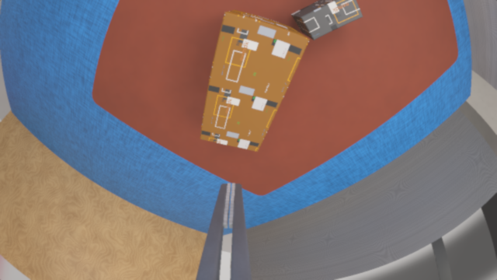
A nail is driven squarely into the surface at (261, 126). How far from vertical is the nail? 0°
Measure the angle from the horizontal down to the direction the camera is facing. 47°
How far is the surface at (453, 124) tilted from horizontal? 90°
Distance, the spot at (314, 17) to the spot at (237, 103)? 11 centimeters
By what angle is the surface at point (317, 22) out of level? 0°
